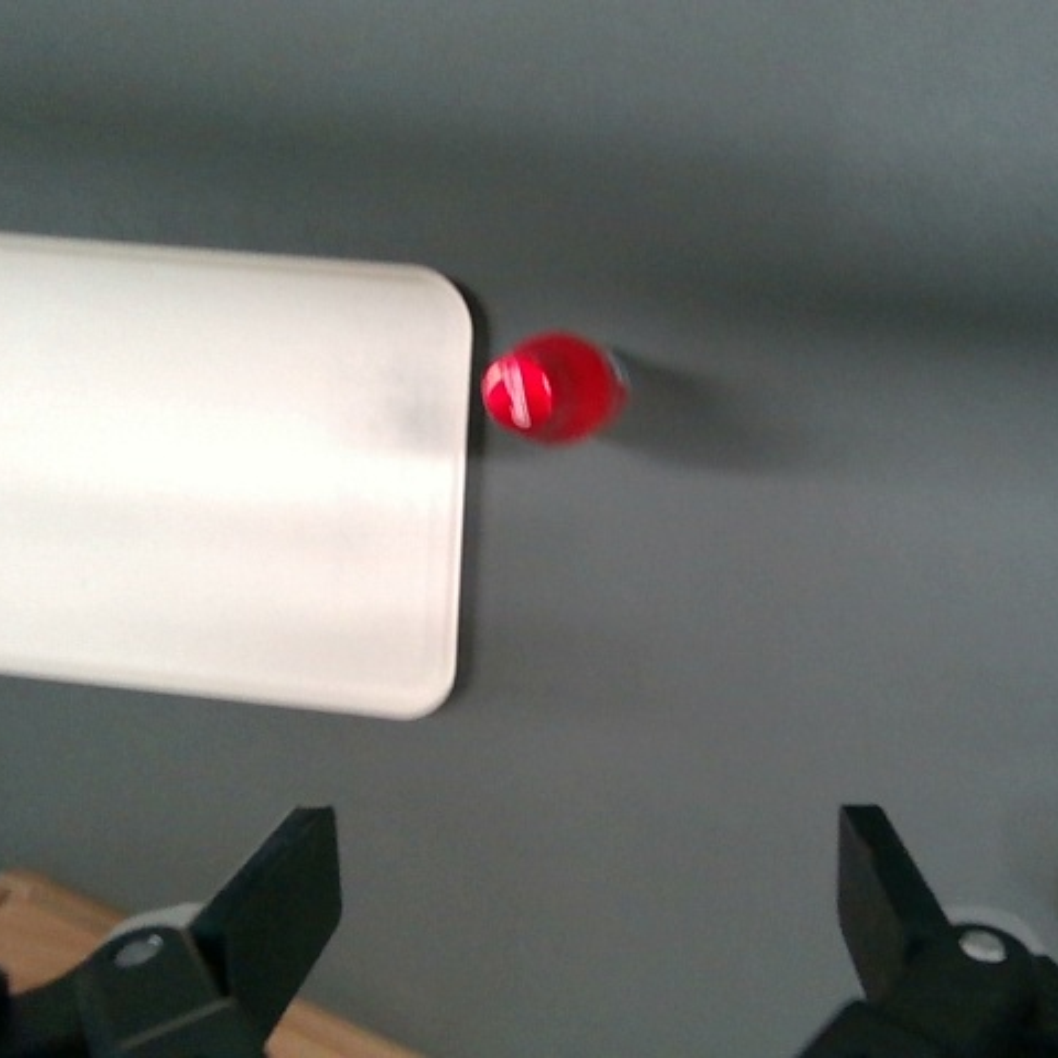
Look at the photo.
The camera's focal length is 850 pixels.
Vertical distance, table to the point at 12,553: 0.000m
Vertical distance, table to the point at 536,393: 0.175m
